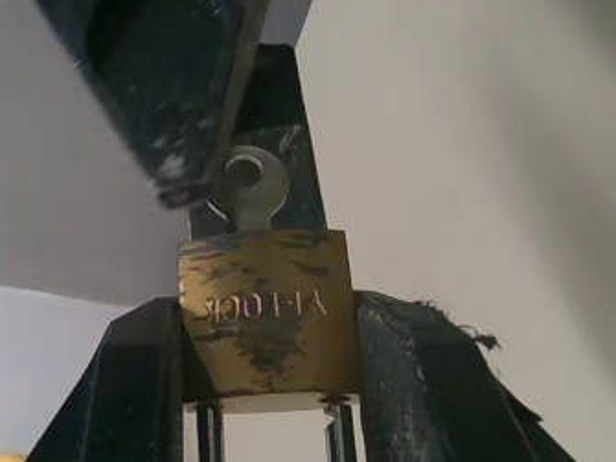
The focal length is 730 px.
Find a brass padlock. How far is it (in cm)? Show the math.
Location: (267, 319)
Edges: (182, 322), (354, 312)
Apparent size = √((354 - 182)² + (322 - 312)²) = 172 px
Actual size ≈ 2.2 cm
Distance = focal length · actual size / apparent size = 730 · 2.2 / 172 = 9.3 cm
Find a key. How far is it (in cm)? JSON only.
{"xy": [252, 184], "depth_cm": 11.4}
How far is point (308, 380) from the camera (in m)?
0.088
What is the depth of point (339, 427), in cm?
10.2
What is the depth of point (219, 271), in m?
0.095
